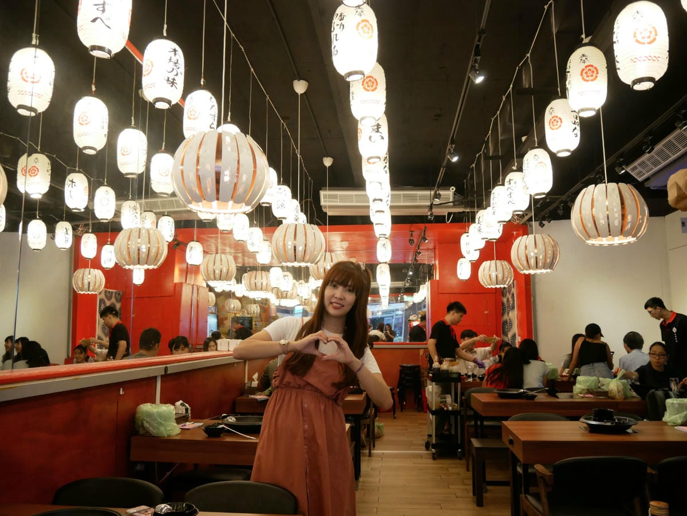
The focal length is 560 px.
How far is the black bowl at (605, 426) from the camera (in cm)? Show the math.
Endpoints: (580, 421), (637, 422)
True size ≈ 33.8 cm
Size in pixels = √((637 − 580)² + (422 − 421)²) = 57 px
Distance from the camera = focal length × true size ÷ size in pixels = 560 × 33.8 ÷ 57 = 332.1 cm
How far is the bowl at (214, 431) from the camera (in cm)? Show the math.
Endpoints: (203, 430), (226, 430)
True size ≈ 13.4 cm
Size in pixels = 226 − 203 = 23 px
Distance from the camera = focal length × true size ÷ size in pixels = 560 × 13.4 ÷ 23 = 326.3 cm
